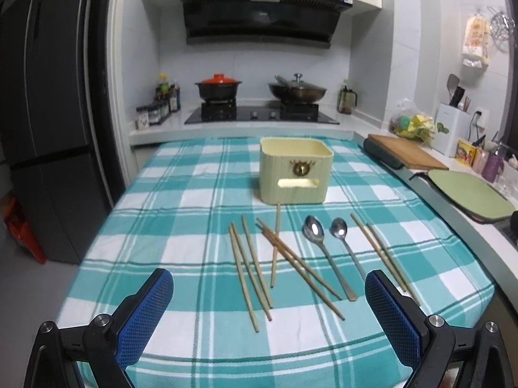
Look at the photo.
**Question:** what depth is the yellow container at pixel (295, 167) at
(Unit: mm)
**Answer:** 487 mm

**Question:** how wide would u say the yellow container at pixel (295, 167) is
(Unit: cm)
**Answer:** 16.0 cm

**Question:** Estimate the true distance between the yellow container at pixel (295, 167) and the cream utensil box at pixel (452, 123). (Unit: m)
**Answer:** 0.903 m

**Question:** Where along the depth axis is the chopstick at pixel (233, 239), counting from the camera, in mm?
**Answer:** 431 mm

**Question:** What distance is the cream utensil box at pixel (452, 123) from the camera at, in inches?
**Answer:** 30.1 in

